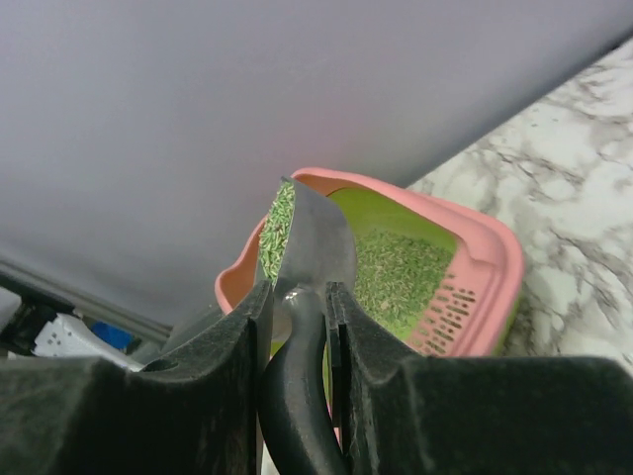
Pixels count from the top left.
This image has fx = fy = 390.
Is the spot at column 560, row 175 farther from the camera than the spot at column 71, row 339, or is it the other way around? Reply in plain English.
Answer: From the camera's viewpoint, the farther of the spot at column 560, row 175 and the spot at column 71, row 339 is the spot at column 71, row 339.
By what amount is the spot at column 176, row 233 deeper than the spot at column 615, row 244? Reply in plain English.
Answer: The offset in depth of the spot at column 176, row 233 relative to the spot at column 615, row 244 is 33.3 cm.
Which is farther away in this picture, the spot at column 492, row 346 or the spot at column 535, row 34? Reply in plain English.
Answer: Comparing the spot at column 492, row 346 with the spot at column 535, row 34, the object at greater depth is the spot at column 535, row 34.
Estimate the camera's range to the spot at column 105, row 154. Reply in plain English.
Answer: The photo places the spot at column 105, row 154 at a depth of 58.7 cm.
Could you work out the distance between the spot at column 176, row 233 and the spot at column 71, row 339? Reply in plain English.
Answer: Going straight from the spot at column 176, row 233 to the spot at column 71, row 339 covers 23.8 cm.
